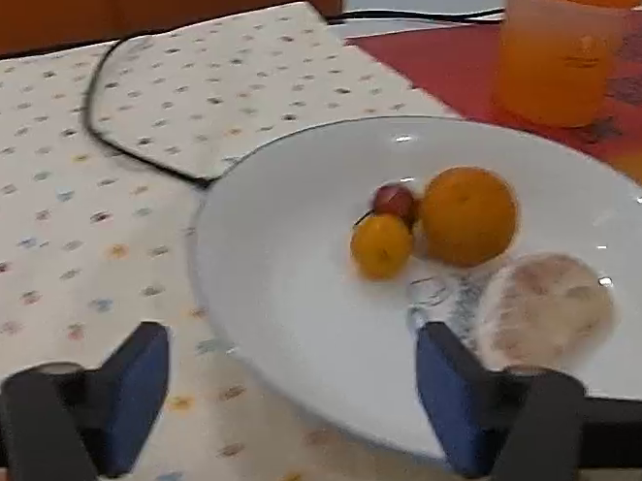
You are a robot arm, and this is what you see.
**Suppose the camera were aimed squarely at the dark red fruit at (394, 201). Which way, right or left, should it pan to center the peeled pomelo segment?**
Right

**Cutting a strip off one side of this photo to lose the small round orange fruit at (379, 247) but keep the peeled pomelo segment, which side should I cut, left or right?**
Left

